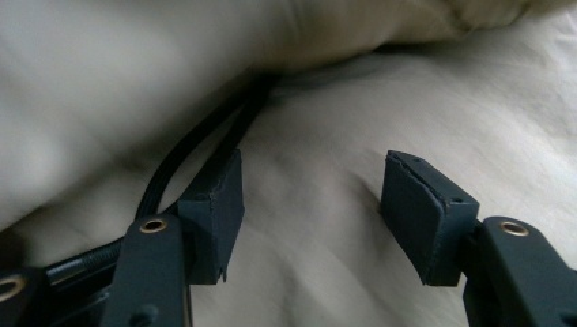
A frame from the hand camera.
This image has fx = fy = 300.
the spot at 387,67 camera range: 157mm.
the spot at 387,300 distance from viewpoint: 104mm.
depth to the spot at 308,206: 105mm.
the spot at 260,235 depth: 102mm.
